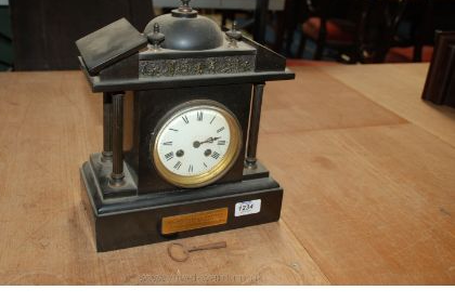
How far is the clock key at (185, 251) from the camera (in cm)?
74.9
